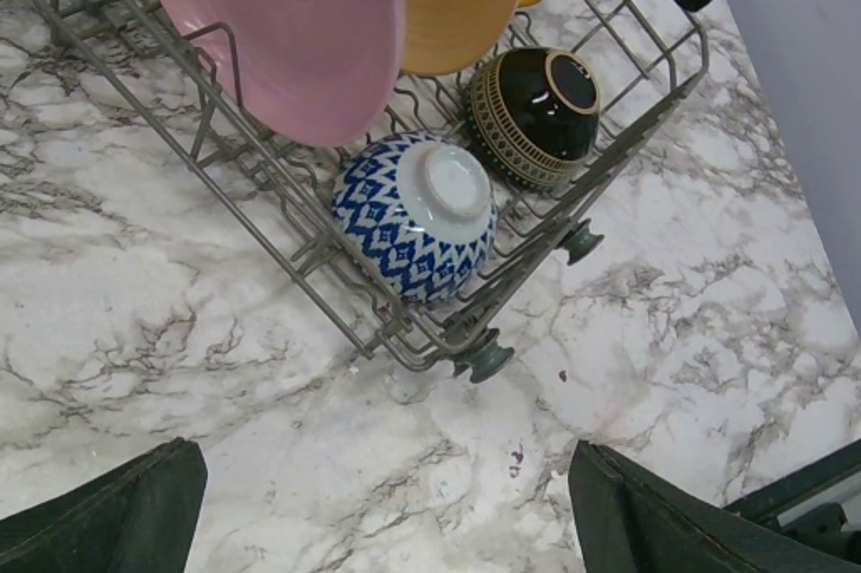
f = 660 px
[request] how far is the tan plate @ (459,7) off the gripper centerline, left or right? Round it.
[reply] I'd say 0.04 metres right.
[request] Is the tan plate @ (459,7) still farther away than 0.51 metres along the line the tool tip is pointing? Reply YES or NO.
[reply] NO
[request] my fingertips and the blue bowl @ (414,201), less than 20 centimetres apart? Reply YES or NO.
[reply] NO
